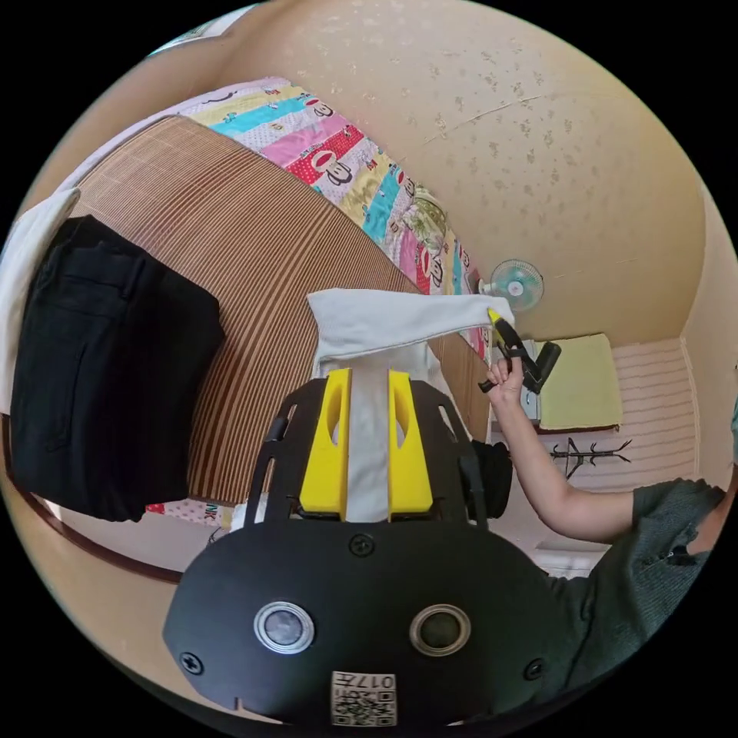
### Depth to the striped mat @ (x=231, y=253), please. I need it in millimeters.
382 mm

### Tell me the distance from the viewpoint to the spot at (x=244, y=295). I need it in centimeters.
41.0 cm

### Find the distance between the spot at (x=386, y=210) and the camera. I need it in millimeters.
812 mm

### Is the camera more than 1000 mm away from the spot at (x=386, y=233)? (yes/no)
no

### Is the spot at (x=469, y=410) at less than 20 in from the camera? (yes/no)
no

